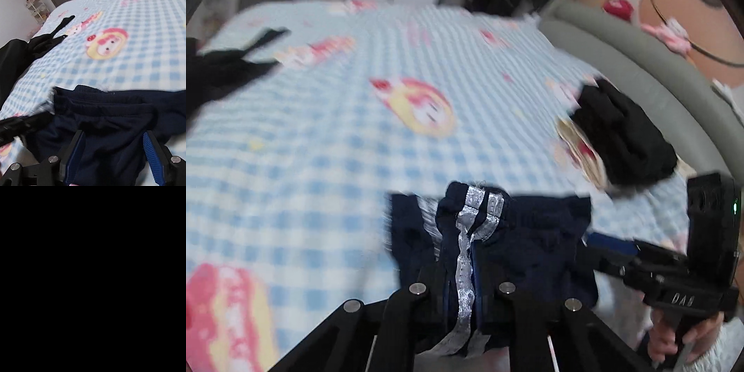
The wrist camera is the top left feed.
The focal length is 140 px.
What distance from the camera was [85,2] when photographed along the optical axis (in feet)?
3.00

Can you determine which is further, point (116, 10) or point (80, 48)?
point (116, 10)

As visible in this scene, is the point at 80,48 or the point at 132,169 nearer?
the point at 132,169

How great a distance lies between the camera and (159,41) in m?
0.24

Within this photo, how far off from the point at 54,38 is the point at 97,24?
0.972 ft

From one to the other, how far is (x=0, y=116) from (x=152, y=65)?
478 mm

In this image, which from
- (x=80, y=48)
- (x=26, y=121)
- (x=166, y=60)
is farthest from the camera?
(x=80, y=48)

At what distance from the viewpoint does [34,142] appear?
158mm

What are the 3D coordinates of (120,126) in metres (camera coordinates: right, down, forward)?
(0.028, 0.035, 0.136)

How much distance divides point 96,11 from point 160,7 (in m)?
0.39

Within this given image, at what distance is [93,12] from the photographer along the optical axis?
0.64 meters

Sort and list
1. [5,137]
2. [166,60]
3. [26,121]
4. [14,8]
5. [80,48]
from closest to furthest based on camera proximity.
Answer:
[5,137] < [26,121] < [166,60] < [80,48] < [14,8]

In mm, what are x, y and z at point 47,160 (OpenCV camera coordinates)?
(-30, 41, 74)

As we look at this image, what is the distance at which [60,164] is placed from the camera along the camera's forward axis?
7.1 cm

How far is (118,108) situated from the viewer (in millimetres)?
145

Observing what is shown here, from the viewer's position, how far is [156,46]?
229 mm

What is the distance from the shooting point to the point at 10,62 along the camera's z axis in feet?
1.61

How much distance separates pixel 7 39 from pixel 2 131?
2397 mm

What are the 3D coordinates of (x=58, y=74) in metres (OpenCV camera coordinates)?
(-0.084, -0.044, 0.315)

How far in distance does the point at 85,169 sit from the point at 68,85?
0.18m

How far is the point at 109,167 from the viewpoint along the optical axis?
120 mm

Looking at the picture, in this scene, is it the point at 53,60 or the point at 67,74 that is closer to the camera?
the point at 67,74

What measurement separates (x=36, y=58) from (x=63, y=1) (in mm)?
2555
